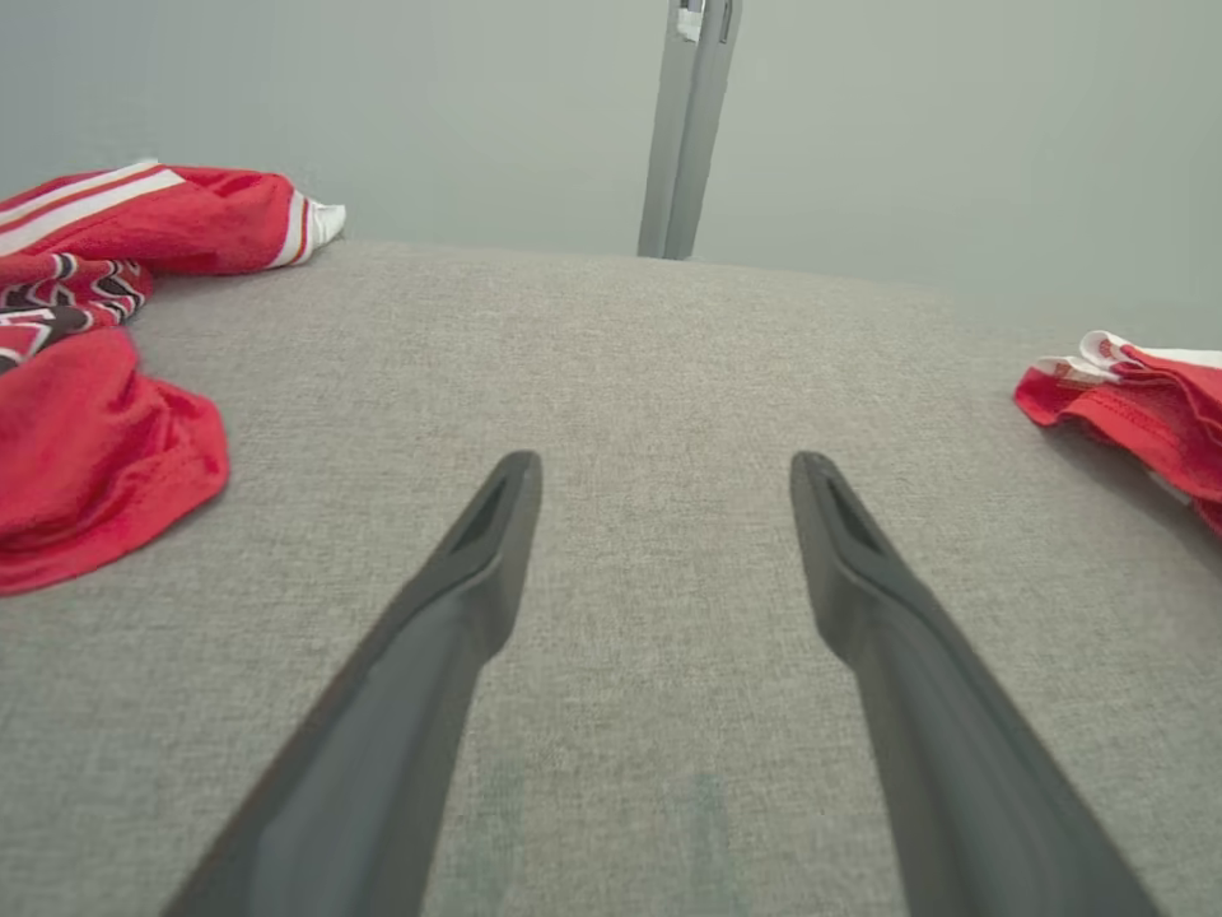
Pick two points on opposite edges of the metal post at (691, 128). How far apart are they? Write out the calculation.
Physical size ≈ 7.2 cm
Endpoints: (653, 123), (717, 132)
Size in pixels = sqrt((717 - 653)^2 + (132 - 123)^2) = 65 px
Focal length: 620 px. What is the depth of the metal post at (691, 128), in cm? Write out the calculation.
Distance = focal length * physical size / size in pixels = 620 * 7.2 / 65 = 68.7 cm
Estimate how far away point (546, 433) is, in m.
0.237
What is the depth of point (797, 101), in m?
0.665
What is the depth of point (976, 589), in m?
0.208
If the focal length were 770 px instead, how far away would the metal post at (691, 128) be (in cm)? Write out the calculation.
Distance = focal length * physical size / size in pixels = 770 * 7.2 / 65 = 85.3 cm
